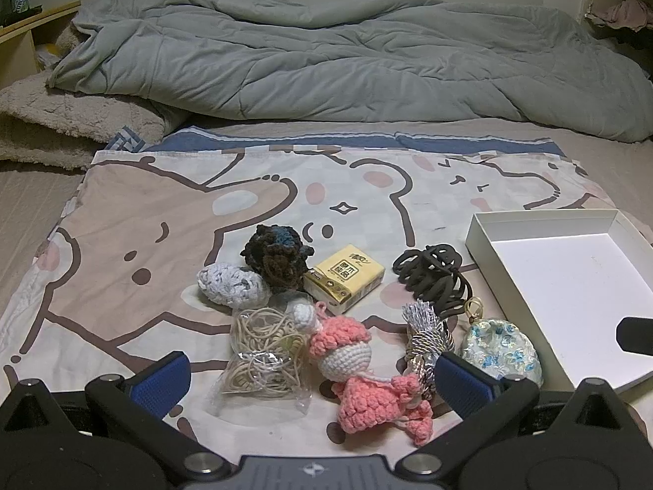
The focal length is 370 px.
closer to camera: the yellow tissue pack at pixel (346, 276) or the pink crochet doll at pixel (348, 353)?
That would be the pink crochet doll.
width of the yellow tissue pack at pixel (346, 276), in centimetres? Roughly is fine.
Around 8 cm, I'd say.
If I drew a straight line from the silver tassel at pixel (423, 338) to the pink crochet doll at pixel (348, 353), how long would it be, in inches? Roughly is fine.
The distance is about 3 in.
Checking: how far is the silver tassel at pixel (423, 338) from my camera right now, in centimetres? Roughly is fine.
32 cm from the camera.
